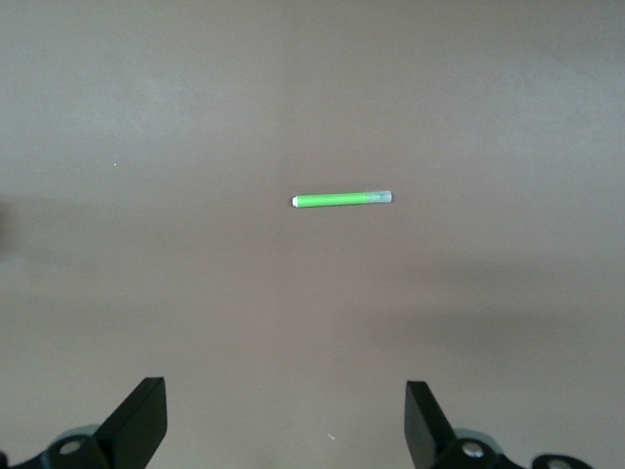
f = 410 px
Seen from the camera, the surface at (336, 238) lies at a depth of 0.566 m.
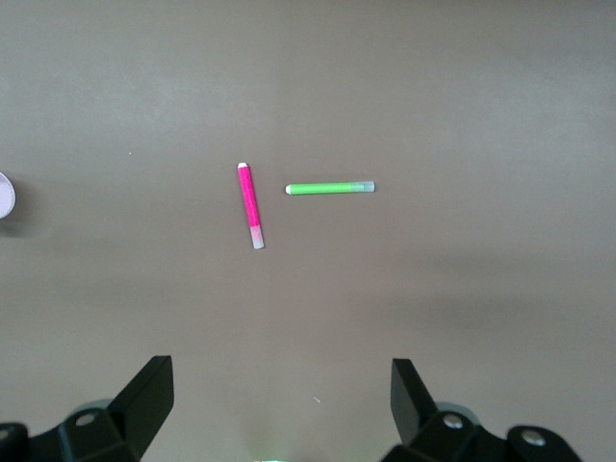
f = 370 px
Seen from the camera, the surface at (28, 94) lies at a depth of 0.556 m.
